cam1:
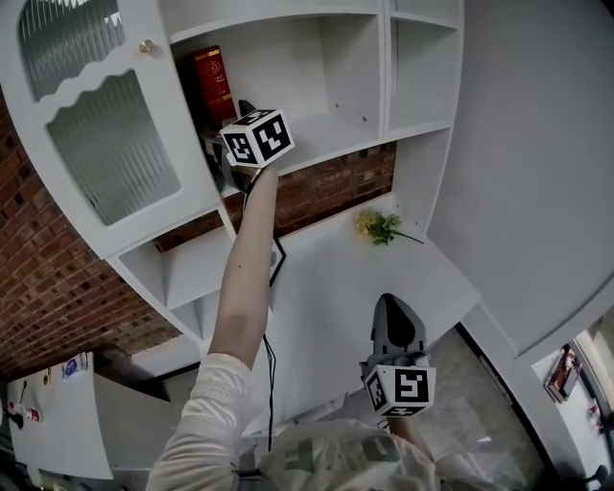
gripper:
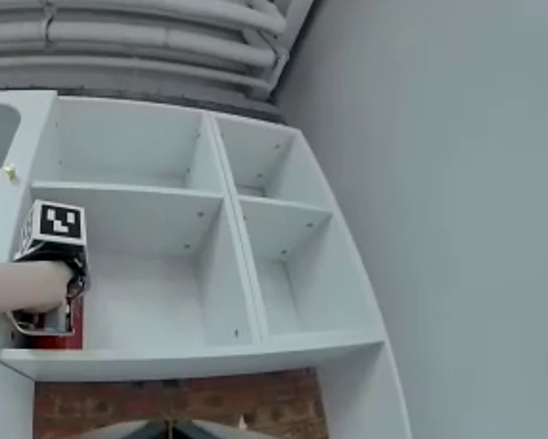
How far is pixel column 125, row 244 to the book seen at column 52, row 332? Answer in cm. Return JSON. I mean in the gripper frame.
{"answer_cm": 36.3}
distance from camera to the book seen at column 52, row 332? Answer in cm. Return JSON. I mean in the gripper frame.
{"answer_cm": 26.4}
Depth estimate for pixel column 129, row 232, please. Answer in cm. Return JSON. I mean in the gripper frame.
{"answer_cm": 58.4}
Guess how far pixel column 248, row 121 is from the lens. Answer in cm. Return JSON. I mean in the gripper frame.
{"answer_cm": 84.0}
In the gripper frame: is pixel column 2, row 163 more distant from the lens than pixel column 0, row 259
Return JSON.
{"answer": true}
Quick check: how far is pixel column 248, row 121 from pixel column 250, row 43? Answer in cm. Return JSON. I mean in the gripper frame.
{"answer_cm": 82.7}
